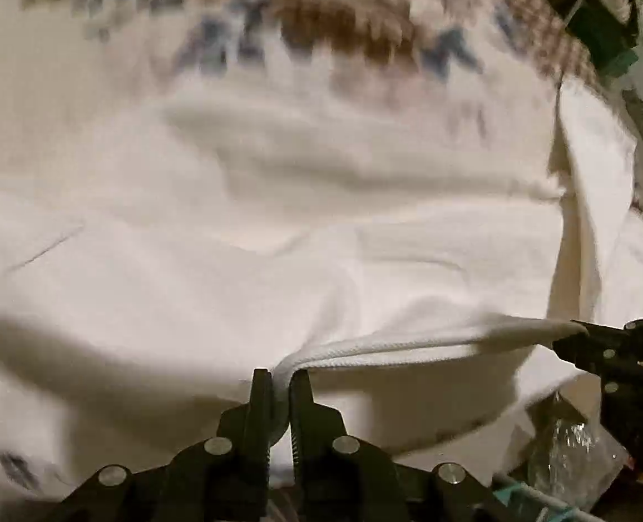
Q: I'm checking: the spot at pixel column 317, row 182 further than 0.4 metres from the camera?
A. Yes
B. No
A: B
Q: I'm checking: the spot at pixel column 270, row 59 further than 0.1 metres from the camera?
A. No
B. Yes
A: B
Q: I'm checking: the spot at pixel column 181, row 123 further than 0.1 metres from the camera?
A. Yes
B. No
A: A
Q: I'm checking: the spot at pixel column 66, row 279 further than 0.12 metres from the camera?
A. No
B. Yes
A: B
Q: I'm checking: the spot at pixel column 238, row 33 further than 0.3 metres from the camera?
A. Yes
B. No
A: B
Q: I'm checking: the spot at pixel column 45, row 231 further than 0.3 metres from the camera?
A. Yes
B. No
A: B
